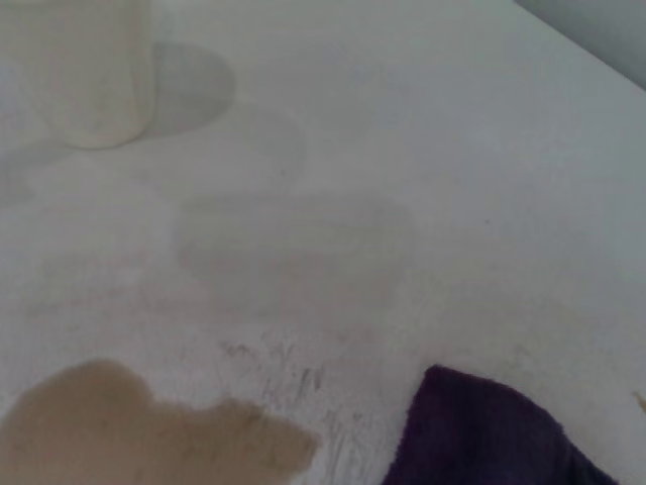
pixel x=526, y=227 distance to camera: 280mm
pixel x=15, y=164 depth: 271mm
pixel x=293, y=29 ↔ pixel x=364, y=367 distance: 205mm
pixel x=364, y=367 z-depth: 232mm
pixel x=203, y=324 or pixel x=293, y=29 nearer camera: pixel x=203, y=324
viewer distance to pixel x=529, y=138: 314mm
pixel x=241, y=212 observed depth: 268mm
